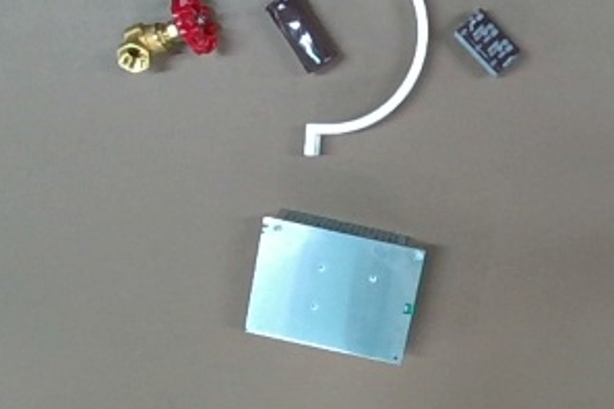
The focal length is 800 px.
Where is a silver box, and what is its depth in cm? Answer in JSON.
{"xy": [335, 286], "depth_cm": 63.7}
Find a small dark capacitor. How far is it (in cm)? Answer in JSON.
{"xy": [294, 17], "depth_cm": 61.8}
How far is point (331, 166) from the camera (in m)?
0.660
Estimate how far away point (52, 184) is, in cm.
67.7
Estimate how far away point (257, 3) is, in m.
0.642
